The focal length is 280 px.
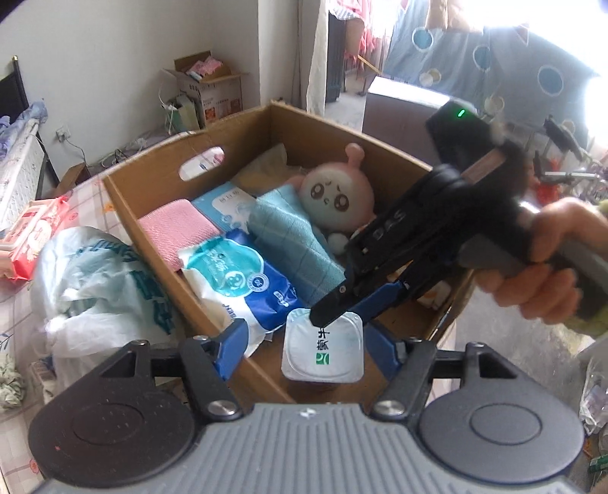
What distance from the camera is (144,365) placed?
2.85 inches

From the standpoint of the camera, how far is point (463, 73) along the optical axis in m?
1.55

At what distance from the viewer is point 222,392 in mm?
66

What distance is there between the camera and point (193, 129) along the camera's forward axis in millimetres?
1559

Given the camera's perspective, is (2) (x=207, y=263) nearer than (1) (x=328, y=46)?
Yes

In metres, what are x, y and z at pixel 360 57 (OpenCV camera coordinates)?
(0.477, -1.837, 2.084)

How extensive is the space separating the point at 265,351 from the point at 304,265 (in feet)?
0.31

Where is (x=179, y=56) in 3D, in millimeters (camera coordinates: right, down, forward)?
(-876, -1372, 1415)

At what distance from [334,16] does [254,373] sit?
205.3 centimetres

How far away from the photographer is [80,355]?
0.15 meters

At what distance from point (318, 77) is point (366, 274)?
1.75 meters

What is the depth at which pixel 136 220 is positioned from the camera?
21.4cm

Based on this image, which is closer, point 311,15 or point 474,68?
point 311,15

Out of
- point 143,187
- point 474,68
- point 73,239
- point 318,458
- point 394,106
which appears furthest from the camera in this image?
point 474,68

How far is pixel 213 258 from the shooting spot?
0.28 m

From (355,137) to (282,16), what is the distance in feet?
4.83

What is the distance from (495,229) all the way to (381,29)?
276.4 cm

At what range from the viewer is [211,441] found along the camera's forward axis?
49 mm

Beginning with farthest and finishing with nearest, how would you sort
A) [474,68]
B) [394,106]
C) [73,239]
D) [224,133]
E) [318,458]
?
[474,68] → [394,106] → [224,133] → [73,239] → [318,458]

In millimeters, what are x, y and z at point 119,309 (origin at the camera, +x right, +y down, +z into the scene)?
(-142, 39, 177)

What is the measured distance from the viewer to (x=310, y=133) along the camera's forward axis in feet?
1.27

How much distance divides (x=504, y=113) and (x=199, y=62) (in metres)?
2.17
